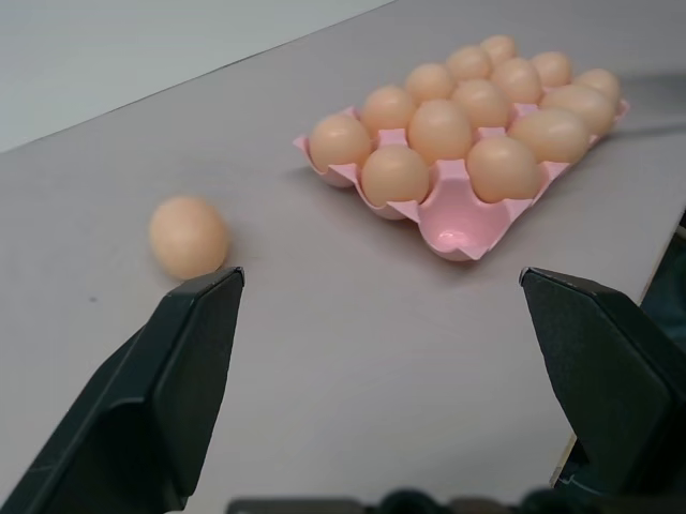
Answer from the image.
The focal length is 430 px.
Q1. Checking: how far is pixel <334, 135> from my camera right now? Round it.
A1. 24 cm

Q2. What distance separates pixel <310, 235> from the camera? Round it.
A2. 24 cm

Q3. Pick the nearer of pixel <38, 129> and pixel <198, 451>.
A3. pixel <198, 451>

